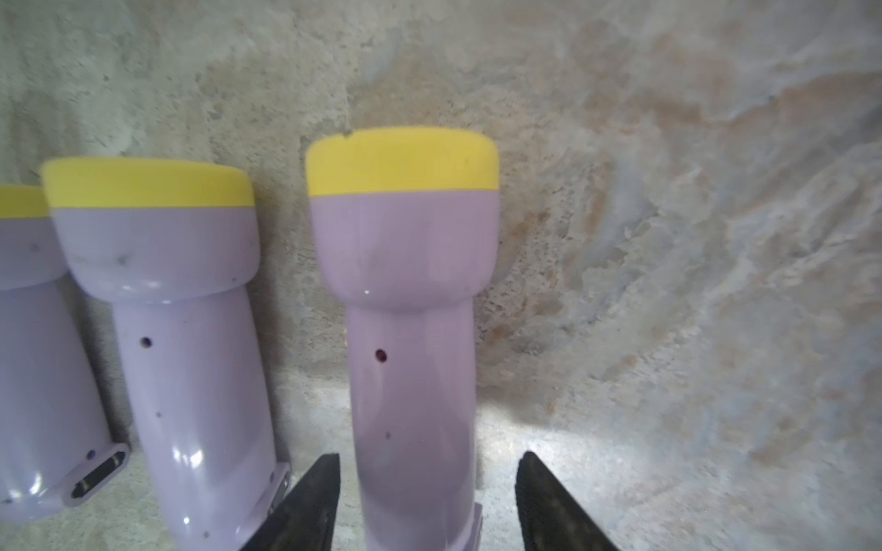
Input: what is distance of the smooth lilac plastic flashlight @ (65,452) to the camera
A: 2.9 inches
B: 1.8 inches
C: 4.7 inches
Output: C
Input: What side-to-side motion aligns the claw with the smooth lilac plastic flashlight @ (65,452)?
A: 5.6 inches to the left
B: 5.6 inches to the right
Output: A
